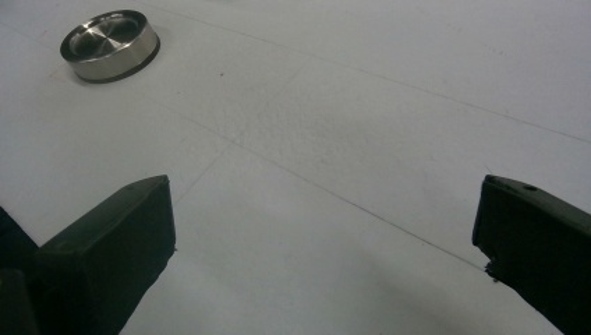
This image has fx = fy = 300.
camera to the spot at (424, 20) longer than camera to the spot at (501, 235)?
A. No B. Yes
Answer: B. Yes
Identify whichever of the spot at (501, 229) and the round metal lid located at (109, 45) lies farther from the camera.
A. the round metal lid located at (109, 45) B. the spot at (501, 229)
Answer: A. the round metal lid located at (109, 45)
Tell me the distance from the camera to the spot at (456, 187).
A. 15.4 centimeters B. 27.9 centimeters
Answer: A. 15.4 centimeters
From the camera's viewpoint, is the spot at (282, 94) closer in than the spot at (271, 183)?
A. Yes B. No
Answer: B. No
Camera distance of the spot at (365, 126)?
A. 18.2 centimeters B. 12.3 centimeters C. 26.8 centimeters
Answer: A. 18.2 centimeters
